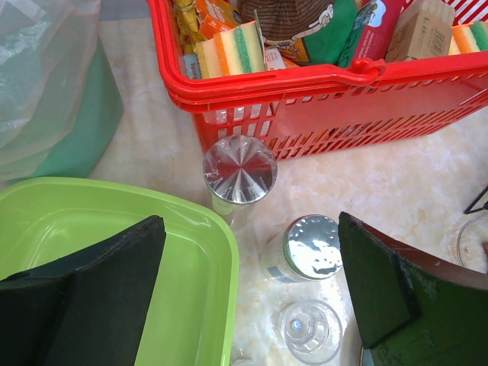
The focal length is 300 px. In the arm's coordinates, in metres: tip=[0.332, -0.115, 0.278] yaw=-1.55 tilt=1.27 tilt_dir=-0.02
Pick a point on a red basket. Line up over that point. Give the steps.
Red basket: at (310, 110)
Spot straight below the gripper: (229, 266)
Gap right in the image ≈ 0.068 m
Gap up in the image ≈ 0.134 m
Image right, in the arm's axes = (cos(yaw), sin(yaw)) = (cos(-1.55), sin(-1.55)) = (0.021, -1.000)
Image up, in the arm's axes = (-sin(yaw), cos(yaw)) = (1.000, 0.021)
Move = gap right × image right + gap up × image up = 0.068 × (0.021, -1.000) + 0.134 × (1.000, 0.021) = (0.135, -0.065) m
New position = tip + move = (0.332, -0.115) + (0.135, -0.065) = (0.467, -0.180) m
Distance to move = √(0.135² + (-0.065)²) = 0.150 m
Lined up already (within 0.02 m)? 0.150 ≥ 0.02, so no
